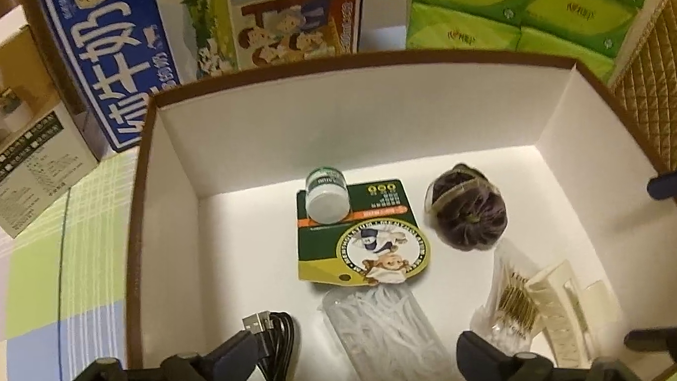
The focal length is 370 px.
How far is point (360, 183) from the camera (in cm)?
31.1
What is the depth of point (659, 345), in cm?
13.6
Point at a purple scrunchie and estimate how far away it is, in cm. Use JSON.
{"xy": [470, 214], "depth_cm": 25.8}
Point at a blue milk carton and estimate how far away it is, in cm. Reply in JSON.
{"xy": [102, 50], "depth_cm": 22.3}
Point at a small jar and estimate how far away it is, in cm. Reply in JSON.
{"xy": [327, 194], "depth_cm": 26.1}
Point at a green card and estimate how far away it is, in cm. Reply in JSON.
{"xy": [360, 249], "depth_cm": 25.7}
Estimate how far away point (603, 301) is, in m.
0.229
